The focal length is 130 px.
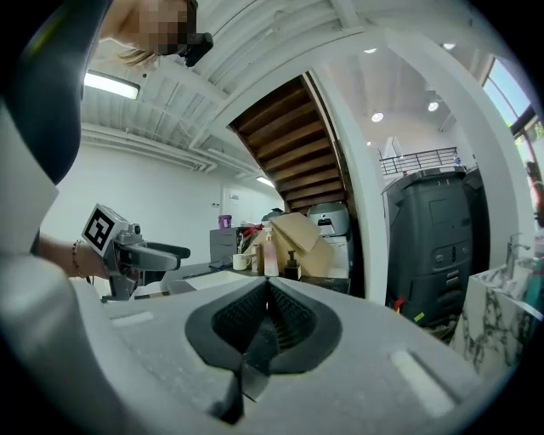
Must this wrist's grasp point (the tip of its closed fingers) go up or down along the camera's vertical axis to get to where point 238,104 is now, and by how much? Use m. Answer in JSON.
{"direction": "up", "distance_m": 1.433}

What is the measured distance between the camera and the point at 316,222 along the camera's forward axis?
1522mm

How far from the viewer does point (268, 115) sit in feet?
5.046

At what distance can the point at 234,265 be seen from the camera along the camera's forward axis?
0.778 metres

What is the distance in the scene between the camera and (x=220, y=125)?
1.575 meters

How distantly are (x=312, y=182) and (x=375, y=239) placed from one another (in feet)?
5.734

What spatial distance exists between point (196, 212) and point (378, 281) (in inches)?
114.09

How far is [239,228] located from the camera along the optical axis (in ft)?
3.733

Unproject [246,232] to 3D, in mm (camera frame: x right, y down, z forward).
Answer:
(-211, 150, 1126)

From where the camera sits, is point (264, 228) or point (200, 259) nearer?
point (264, 228)

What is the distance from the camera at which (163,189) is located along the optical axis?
78.62 inches

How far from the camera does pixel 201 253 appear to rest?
2.418 meters

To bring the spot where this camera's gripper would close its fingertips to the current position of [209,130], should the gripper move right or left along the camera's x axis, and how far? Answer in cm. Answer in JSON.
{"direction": "left", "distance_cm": 90.2}

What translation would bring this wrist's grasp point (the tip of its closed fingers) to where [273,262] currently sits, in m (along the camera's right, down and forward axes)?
(0.025, 0.189, 0.538)

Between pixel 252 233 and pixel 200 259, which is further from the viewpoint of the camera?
pixel 200 259

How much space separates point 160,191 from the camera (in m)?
1.947

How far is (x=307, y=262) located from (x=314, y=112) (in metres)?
1.758

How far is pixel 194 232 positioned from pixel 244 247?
1.797 metres

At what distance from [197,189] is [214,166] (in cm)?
61.8

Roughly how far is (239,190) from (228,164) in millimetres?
816

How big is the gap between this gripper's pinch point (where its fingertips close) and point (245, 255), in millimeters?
741

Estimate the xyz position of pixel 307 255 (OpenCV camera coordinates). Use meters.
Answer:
(0.200, 0.213, 0.656)

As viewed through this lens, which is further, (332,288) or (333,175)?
(333,175)

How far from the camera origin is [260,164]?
2.163m

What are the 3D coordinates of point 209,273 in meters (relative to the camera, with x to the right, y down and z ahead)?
(-0.361, 0.351, 0.691)

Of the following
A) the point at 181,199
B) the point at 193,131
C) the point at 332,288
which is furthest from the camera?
the point at 181,199

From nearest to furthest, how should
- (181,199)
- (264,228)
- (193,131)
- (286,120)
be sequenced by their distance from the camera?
(264,228) < (286,120) < (193,131) < (181,199)
